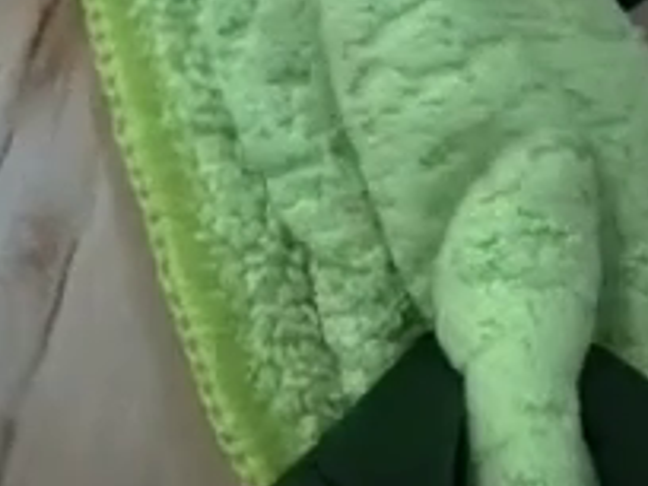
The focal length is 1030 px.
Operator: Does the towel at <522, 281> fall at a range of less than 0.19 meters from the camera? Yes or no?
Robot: yes
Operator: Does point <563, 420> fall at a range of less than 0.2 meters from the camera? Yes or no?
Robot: yes
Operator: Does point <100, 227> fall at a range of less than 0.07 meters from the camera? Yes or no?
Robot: no
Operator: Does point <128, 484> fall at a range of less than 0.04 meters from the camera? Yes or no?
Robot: no
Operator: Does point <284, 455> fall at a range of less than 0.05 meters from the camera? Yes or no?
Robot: no
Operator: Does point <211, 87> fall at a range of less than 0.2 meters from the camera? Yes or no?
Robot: yes
